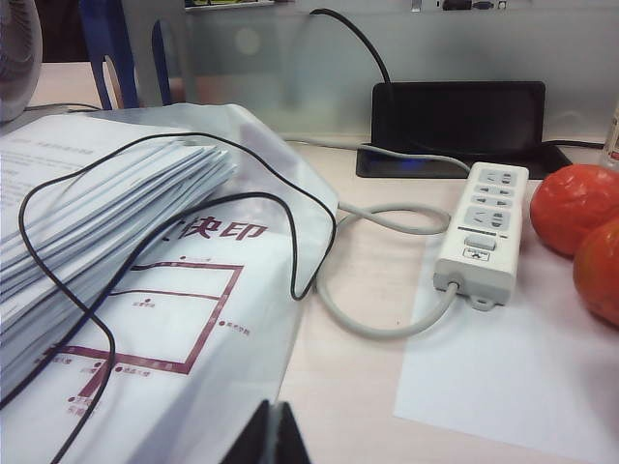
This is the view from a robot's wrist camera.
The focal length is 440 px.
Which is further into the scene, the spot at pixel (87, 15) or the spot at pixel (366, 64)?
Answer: spot at pixel (366, 64)
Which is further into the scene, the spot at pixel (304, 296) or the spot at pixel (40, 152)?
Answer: spot at pixel (40, 152)
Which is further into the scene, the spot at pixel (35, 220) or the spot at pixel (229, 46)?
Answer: spot at pixel (229, 46)
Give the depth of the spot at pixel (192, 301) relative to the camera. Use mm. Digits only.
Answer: 299
